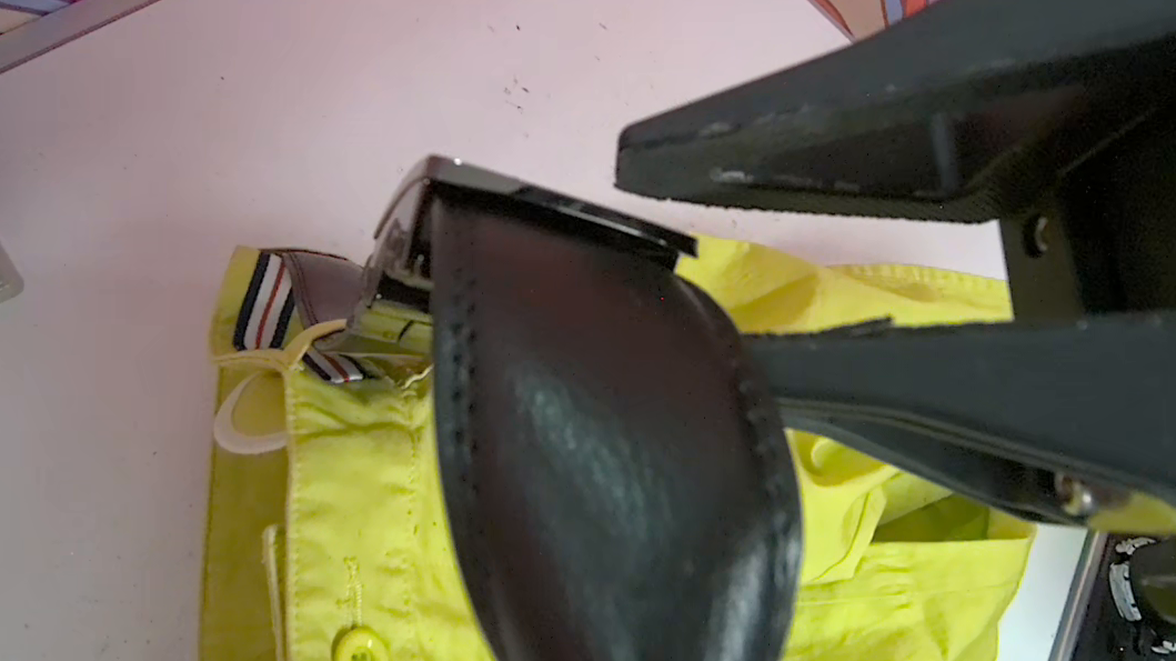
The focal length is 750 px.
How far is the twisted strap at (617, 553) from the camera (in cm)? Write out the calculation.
Real size: about 3.5 cm
Opposite edges: (461, 575), (801, 529)
Size in the image = sqrt((801 - 461)^2 + (575 - 529)^2) = 343 px
Distance = focal length * real size / size in the image = 750 * 3.5 / 343 = 7.7 cm
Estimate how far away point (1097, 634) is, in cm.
50.6
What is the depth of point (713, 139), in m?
0.099
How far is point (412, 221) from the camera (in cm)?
10.7
